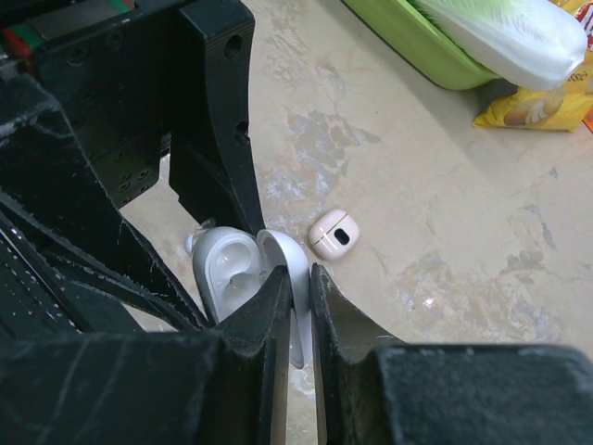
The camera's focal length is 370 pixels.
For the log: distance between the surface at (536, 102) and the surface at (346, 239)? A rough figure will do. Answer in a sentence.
The segment joining the surface at (536, 102) and the surface at (346, 239) has a length of 30 centimetres.

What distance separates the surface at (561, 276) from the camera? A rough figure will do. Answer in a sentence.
In camera coordinates, the surface at (561, 276) has a depth of 47 centimetres.

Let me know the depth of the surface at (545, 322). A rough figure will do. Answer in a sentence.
Seen from the camera, the surface at (545, 322) lies at a depth of 45 centimetres.

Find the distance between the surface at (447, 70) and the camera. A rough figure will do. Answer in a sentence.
In this image, the depth of the surface at (447, 70) is roughly 44 centimetres.

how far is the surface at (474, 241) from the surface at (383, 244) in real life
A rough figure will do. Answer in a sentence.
The distance of the surface at (383, 244) from the surface at (474, 241) is about 13 centimetres.

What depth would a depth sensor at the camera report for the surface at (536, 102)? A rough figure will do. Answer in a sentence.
From the lens, the surface at (536, 102) is about 44 centimetres away.

